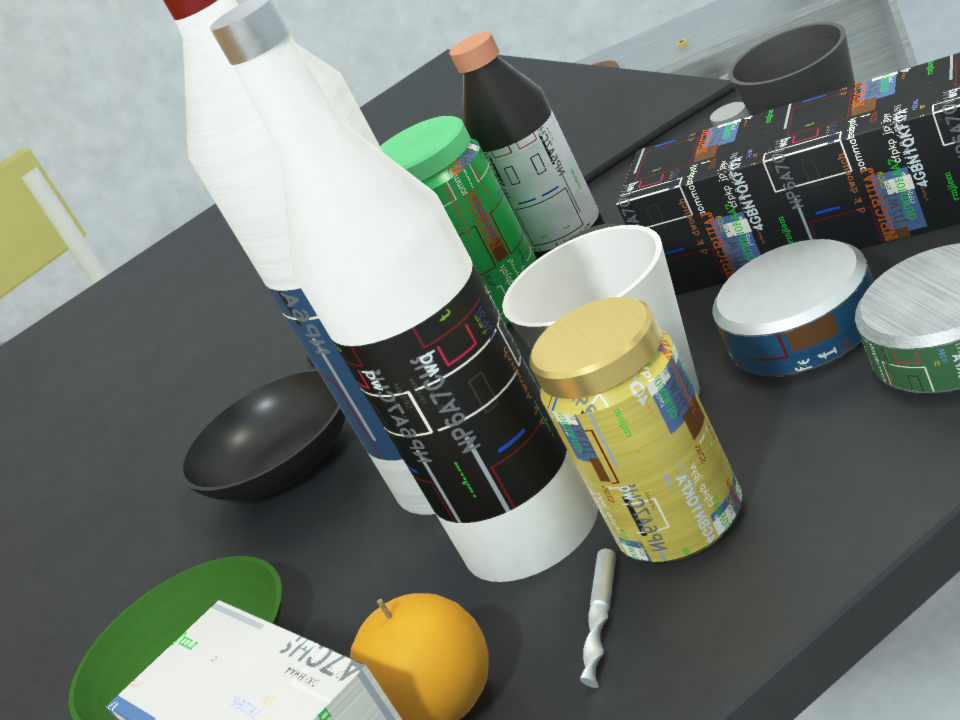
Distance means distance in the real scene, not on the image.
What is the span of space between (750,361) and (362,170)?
0.813ft

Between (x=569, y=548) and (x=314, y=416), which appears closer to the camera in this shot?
(x=569, y=548)

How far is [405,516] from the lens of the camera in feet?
2.713

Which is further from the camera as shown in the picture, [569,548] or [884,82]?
[884,82]

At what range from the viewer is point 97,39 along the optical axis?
3.767 meters

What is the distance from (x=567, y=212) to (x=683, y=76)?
0.869ft

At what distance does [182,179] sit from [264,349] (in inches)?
116.37

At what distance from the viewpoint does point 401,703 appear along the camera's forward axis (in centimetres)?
63.5

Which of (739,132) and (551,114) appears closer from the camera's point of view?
(739,132)

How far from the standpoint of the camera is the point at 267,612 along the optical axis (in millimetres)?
788

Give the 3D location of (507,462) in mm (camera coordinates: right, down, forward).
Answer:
(13, 49, 700)

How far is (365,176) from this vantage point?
0.646m

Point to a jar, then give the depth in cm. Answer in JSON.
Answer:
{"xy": [636, 429], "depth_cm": 64.5}

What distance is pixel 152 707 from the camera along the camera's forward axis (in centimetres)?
64.2

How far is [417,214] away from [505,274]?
29.1 centimetres

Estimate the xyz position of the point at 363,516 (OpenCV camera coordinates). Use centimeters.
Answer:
(-6.7, 9.0, 84.7)

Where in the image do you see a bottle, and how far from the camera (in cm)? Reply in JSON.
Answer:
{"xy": [523, 146], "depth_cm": 95.7}

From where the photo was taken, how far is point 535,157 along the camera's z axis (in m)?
0.962

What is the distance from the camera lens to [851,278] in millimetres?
756
